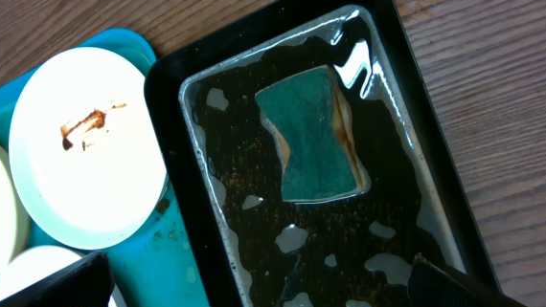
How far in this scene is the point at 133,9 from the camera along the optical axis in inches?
11.38

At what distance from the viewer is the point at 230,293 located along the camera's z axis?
0.255 metres

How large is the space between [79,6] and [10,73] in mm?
119

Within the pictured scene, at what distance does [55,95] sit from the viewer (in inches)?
11.77

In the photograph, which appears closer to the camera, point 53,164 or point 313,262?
point 313,262

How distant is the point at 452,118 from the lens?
222mm

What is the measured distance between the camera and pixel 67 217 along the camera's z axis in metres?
0.300

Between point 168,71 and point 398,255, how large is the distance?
0.227 metres

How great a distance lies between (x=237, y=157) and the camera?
262 mm

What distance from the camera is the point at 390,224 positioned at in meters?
0.233

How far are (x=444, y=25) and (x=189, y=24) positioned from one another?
0.204 metres

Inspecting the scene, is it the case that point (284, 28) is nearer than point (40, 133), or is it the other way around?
point (284, 28)

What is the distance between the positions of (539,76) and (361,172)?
128 millimetres

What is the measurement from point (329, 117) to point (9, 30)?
0.369 meters

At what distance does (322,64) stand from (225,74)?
81 millimetres

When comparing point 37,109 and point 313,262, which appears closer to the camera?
point 313,262

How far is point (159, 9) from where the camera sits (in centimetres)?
28.1

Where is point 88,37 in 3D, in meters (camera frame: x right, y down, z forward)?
(-0.186, -0.117, 0.303)

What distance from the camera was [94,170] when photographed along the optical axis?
298mm

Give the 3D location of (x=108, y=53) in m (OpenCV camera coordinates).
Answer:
(-0.146, -0.089, 0.269)

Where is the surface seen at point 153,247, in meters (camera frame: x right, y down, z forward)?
(-0.112, 0.088, 0.284)
